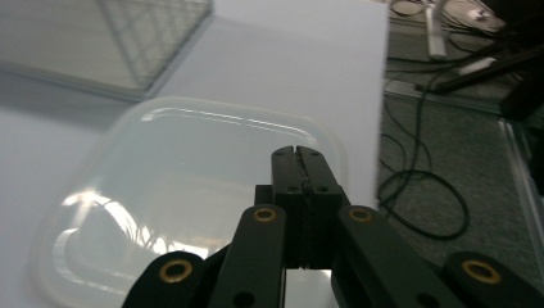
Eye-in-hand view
As the crow flies, the translucent white container seen at (193, 193) to the spot at (294, 78) is fourteen centimetres.
Between the translucent white container seen at (193, 193) and the spot at (533, 166), the more distant from the lens is the spot at (533, 166).
Between the spot at (207, 130) and the spot at (168, 72), the one closer to the camera is the spot at (207, 130).
Of the pair the spot at (154, 121) and the spot at (404, 118), the one farther out is the spot at (404, 118).
